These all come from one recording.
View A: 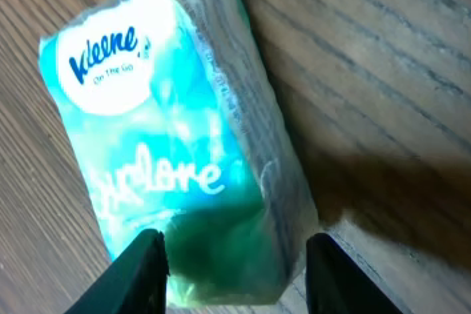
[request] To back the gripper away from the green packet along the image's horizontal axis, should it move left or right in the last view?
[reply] right
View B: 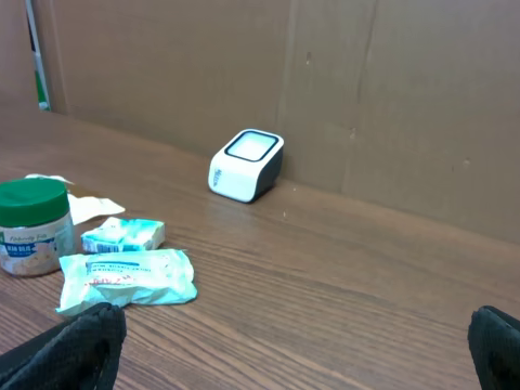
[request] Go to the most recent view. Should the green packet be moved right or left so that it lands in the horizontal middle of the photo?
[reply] right
